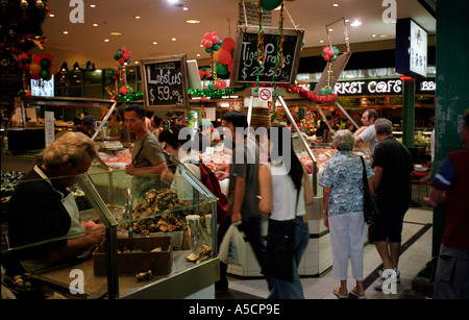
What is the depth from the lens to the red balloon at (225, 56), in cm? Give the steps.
Edges: (225, 49), (225, 64)
Real span parallel to the image plane ≈ 25.1 cm
Span in pixels = 64 - 49 = 15 px
Focal length ≈ 420 px
Distance from the camera = focal length · real span / span in pixels = 420 · 25.1 / 15 = 702.8 cm
